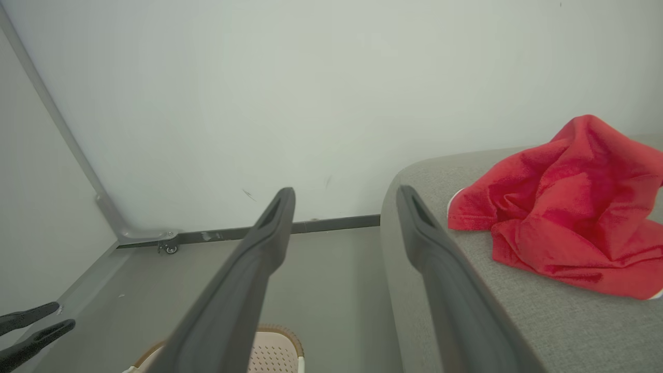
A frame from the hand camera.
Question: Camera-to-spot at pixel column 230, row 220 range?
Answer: 89.5 centimetres.

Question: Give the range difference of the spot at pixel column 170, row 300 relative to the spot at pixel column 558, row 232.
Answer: 52.4 centimetres.

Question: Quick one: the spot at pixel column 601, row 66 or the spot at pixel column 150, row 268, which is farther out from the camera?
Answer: The spot at pixel column 150, row 268.

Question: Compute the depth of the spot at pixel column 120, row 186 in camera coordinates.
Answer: 82.7 centimetres.

